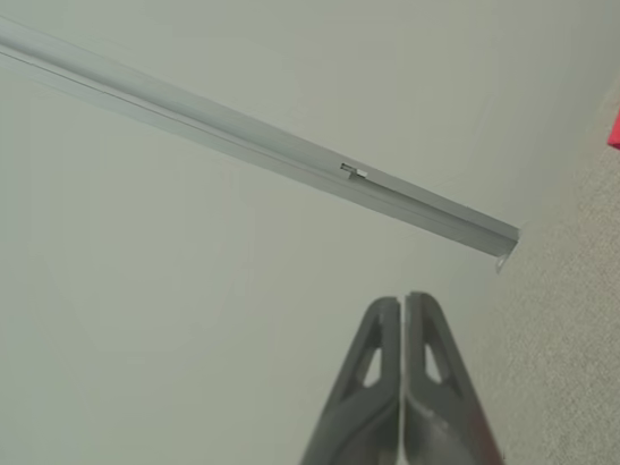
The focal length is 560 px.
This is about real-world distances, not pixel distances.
What's the distance between point (473, 284) and point (147, 110)?
20.0 inches.
What's the distance between point (483, 231) and point (92, 256)?
22.7 inches.
What's the distance between point (163, 27) and point (304, 338)?
19.0 inches.
